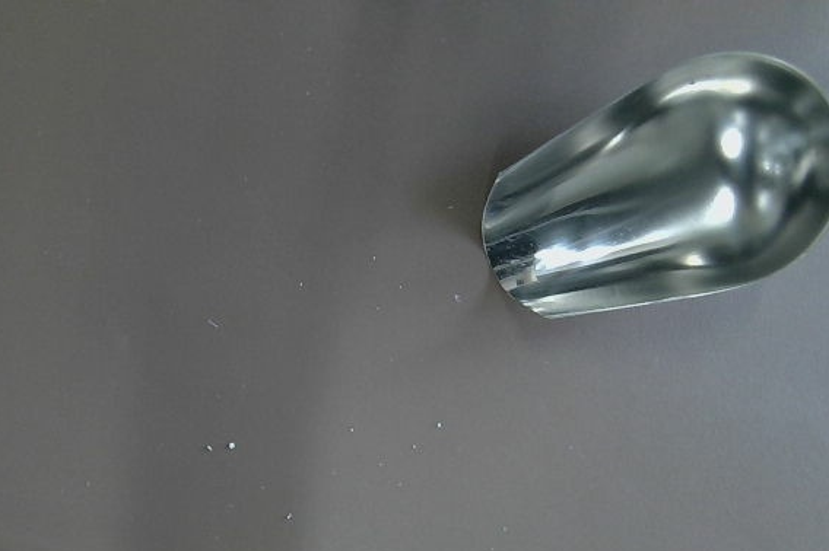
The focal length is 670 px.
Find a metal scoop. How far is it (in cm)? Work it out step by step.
Pixel: (691, 188)
Endpoints: (625, 97), (730, 287)
Span in the image = √((730 - 625)² + (287 - 97)²) = 217 px
Actual span ≈ 9.6 cm
Distance from the camera = focal length · actual span / span in the image = 670 · 9.6 / 217 = 29.6 cm
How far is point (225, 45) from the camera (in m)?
0.320
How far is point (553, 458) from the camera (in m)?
0.335
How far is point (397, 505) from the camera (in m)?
0.337
